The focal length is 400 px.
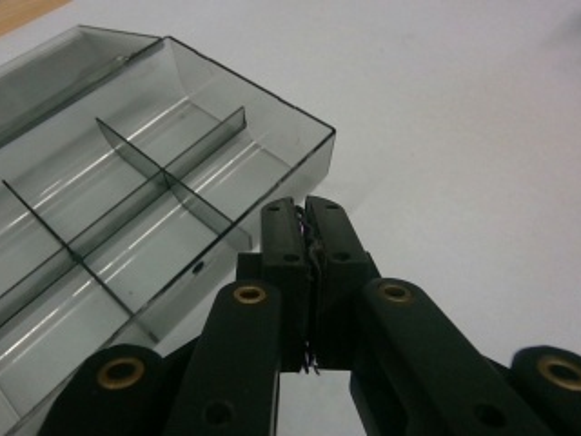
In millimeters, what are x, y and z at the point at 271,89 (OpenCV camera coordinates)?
(-14, -88, 270)

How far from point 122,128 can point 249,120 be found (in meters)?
0.085

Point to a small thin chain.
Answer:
[315,247]

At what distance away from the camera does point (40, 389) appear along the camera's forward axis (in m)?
0.162

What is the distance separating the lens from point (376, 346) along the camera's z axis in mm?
69

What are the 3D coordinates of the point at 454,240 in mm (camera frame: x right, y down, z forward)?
(84, 12, 210)

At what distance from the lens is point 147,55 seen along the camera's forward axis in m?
0.226

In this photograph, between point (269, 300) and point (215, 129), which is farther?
point (215, 129)

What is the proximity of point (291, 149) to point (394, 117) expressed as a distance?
0.081 metres

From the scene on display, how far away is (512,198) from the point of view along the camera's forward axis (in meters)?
0.225

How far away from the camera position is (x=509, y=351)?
0.181m

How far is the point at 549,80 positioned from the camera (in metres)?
0.278

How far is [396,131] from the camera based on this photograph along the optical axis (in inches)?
9.87

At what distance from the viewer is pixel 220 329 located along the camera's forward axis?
0.064 m

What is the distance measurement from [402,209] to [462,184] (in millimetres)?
40

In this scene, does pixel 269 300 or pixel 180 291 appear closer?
pixel 269 300

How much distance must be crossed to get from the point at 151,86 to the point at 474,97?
0.694ft
